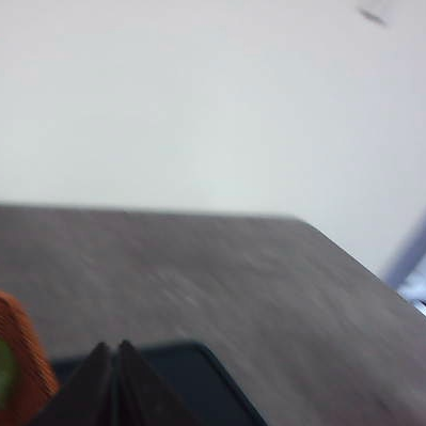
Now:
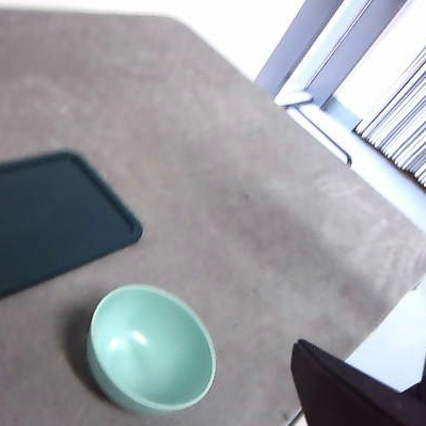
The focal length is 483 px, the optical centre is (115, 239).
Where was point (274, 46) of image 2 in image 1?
[403, 243]
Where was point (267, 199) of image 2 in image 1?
[409, 411]
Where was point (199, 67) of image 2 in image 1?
[324, 265]
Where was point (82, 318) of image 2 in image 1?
out of view
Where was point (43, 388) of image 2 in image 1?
out of view
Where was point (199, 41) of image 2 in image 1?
[323, 239]
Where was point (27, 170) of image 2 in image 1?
[157, 359]
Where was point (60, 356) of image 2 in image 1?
out of view
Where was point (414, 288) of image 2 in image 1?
out of view
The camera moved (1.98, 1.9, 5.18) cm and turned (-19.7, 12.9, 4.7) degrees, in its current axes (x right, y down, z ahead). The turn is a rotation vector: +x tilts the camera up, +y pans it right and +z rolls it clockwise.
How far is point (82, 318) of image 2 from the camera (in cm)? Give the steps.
In image 1: out of view, so can't triangulate
Estimated depth ≈ 48.3 cm
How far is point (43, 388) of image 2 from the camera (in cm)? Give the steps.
In image 1: out of view, so can't triangulate
Estimated depth ≈ 41.7 cm
